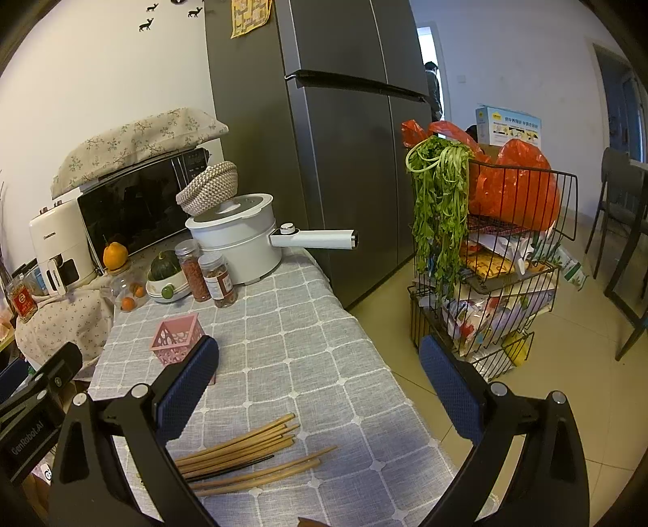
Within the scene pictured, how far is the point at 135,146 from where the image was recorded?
0.512 meters

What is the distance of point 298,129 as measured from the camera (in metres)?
0.606

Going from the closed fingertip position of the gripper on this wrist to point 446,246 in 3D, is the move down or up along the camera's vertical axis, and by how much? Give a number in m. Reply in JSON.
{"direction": "up", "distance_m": 0.070}

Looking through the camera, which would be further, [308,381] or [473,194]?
[308,381]

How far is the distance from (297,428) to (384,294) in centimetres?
79.8

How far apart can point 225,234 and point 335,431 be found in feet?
1.460

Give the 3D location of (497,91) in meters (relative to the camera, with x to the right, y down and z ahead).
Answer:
(1.759, -1.742, 1.500)

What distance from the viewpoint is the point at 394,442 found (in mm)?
235

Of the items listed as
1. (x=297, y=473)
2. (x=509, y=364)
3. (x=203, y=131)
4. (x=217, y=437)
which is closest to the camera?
(x=297, y=473)

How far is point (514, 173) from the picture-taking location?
0.244m

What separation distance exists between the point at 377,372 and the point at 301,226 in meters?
0.558

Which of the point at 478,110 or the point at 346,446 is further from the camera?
the point at 478,110

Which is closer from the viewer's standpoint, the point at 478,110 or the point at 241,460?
the point at 241,460

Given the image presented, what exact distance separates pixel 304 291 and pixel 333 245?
0.120 metres

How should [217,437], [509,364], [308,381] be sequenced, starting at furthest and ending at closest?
[509,364] → [308,381] → [217,437]

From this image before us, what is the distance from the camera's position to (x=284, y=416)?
292 millimetres

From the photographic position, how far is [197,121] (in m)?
0.610

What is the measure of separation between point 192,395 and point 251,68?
2.962 ft

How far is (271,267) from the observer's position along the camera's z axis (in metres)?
0.628

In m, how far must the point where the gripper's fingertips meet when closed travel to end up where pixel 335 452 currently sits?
0.214

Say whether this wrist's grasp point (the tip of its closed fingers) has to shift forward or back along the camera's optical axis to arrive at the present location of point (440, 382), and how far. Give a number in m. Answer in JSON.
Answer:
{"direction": "back", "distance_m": 0.044}

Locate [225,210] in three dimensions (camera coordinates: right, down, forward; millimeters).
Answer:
(-234, -144, 580)

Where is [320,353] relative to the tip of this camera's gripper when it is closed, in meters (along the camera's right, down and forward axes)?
(0.000, 0.103, 0.264)

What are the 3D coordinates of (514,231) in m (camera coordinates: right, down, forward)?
(0.336, -0.063, 0.329)

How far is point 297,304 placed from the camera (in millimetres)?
514

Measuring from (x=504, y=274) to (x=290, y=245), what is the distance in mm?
453

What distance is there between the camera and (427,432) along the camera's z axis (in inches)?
9.29
